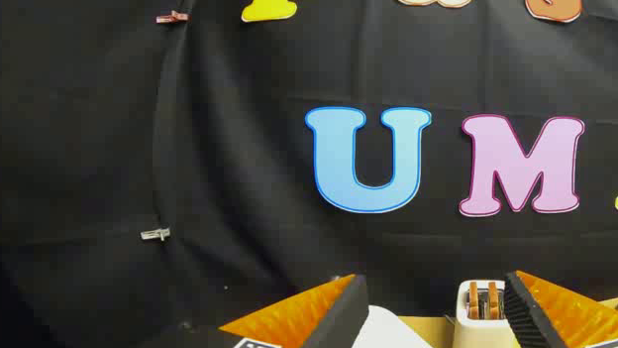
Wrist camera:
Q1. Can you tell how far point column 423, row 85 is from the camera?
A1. 75.7 centimetres or so.

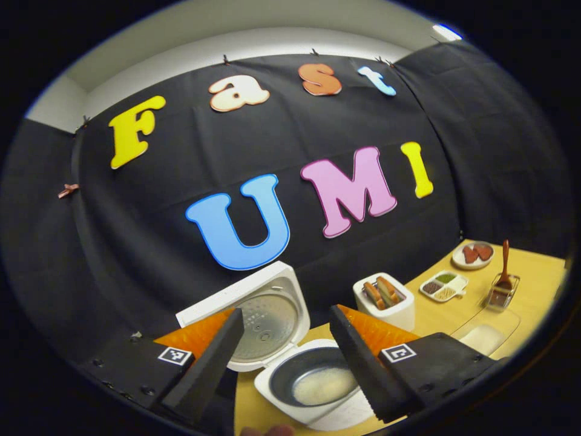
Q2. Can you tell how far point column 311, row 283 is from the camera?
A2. 67.8 centimetres or so.

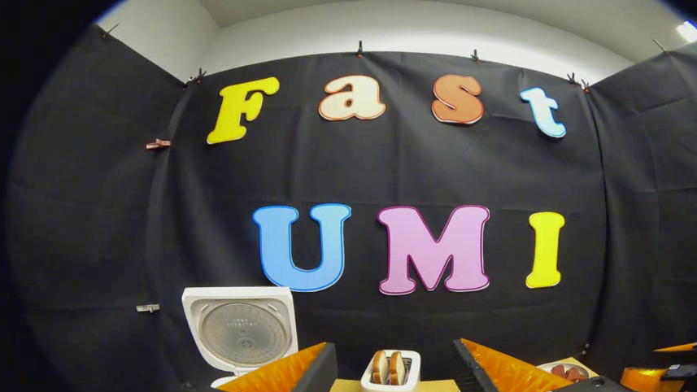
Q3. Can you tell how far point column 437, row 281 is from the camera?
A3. 72.7 centimetres or so.

